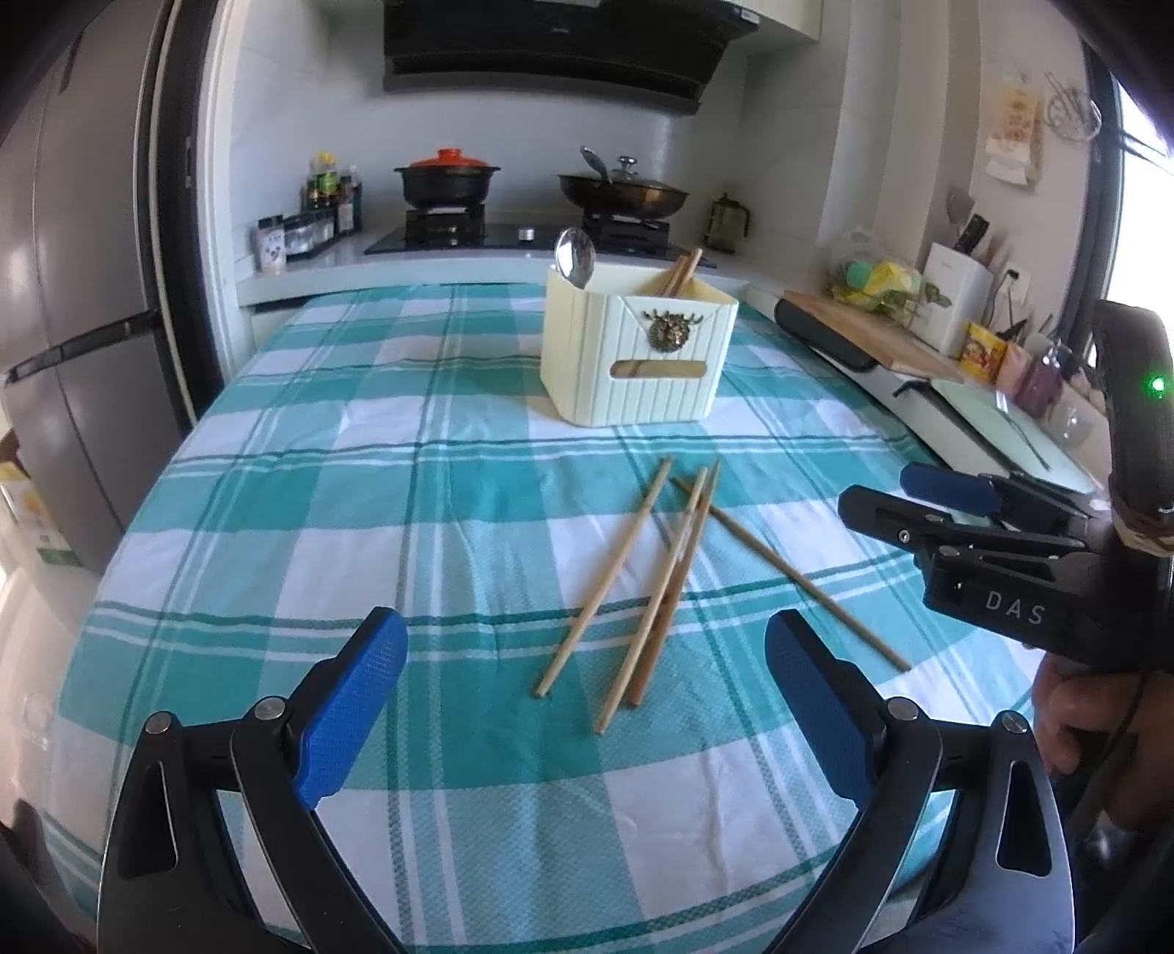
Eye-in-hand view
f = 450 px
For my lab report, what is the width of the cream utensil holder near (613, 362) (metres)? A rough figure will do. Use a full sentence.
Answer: Edge to edge, the cream utensil holder near (613, 362) spans 0.17 m.
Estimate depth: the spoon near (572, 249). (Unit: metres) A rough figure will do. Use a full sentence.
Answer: The distance from the camera to the spoon near (572, 249) is 0.40 m.
